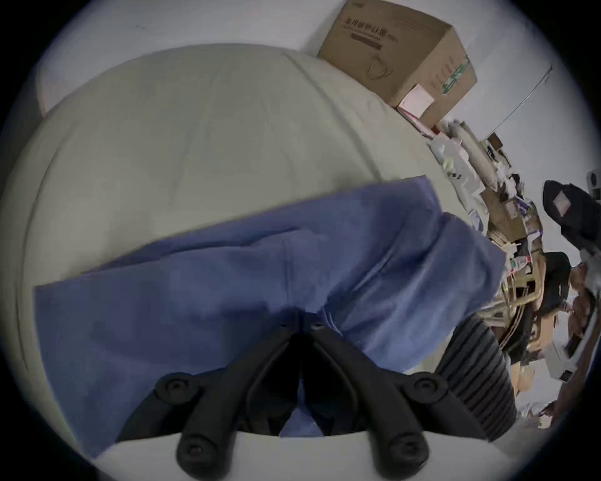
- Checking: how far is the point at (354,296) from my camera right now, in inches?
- About 4.5 inches.
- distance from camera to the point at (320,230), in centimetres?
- It's roughly 12.9 centimetres from the lens.
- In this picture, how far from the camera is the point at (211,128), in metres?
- It's about 0.149 metres away.
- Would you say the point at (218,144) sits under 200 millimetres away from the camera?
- yes
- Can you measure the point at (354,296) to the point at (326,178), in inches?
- Straight line: 4.5 inches.
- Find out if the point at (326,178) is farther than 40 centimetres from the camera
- no
